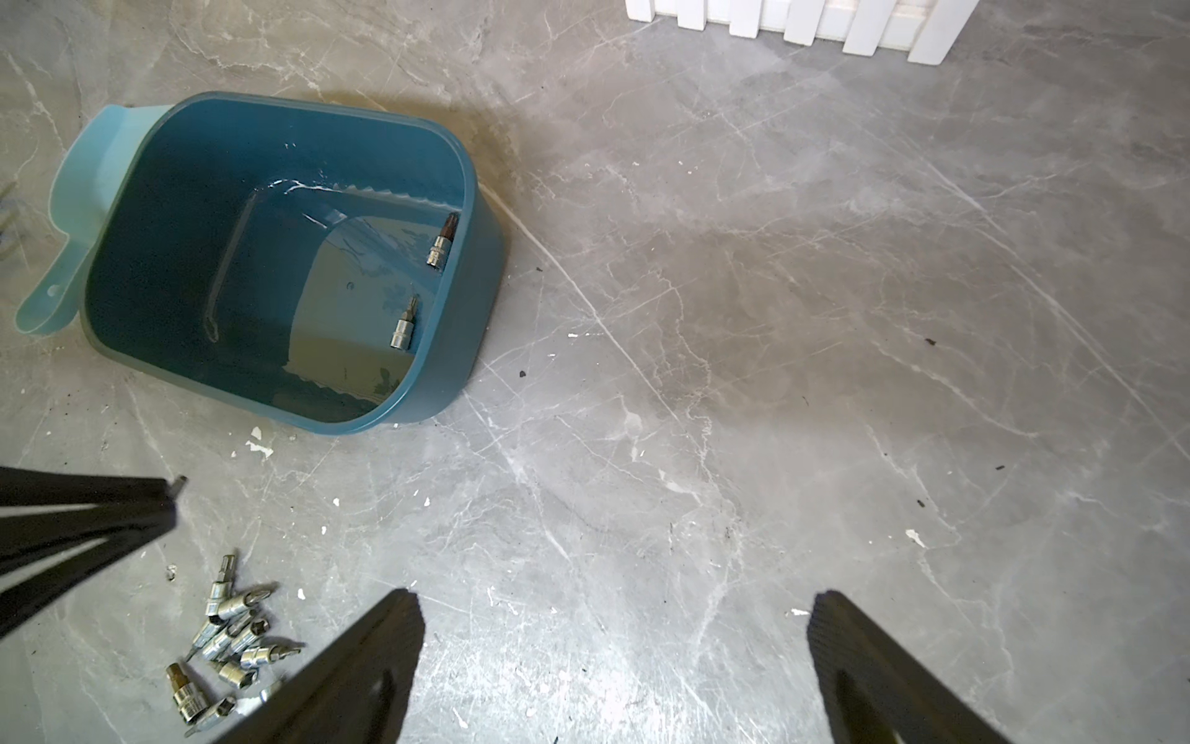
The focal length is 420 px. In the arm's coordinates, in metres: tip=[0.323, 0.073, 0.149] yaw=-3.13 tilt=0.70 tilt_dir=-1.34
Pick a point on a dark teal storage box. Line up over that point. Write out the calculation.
Dark teal storage box: pixel (229, 301)
Spot straight below the gripper: (654, 530)
Offset right in the image ~ -0.314 m
Offset up in the image ~ 0.144 m
Image right, in the arm's axes = (cos(yaw), sin(yaw)) = (cos(-3.13), sin(-3.13)) = (-1.000, -0.012)
Image up, in the arm's axes = (-sin(yaw), cos(yaw)) = (0.012, -1.000)
Move = offset right * image right + offset up * image up = -0.314 * (-1.000, -0.012) + 0.144 * (0.012, -1.000) = (0.316, -0.140) m
New position = tip + move = (0.323, 0.073) + (0.316, -0.140) = (0.639, -0.067) m
Distance to move = sqrt(0.316**2 + (-0.140)**2) = 0.346 m
Already lined up (within 0.02 m)? 0.346 >= 0.02, so no
